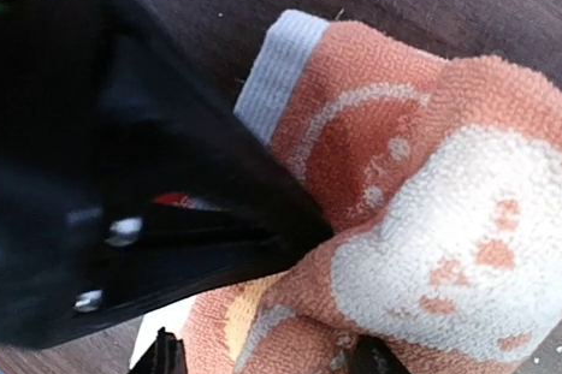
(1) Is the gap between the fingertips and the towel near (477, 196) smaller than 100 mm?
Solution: yes
